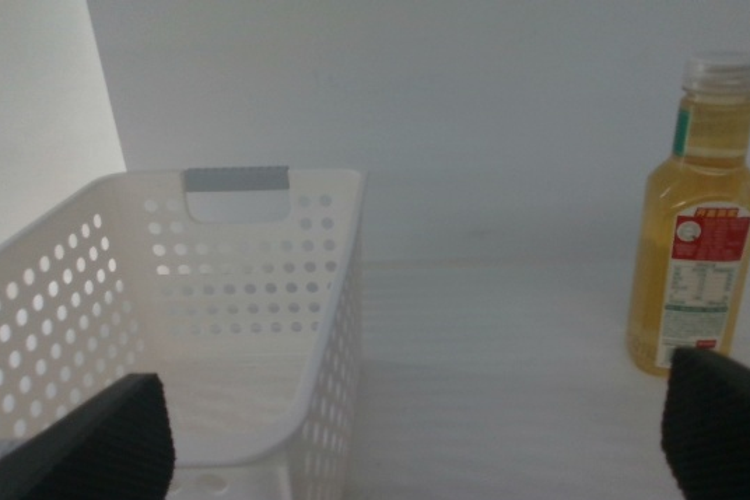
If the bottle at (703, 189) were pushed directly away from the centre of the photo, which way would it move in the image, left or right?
right
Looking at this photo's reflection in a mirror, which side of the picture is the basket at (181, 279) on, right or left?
right
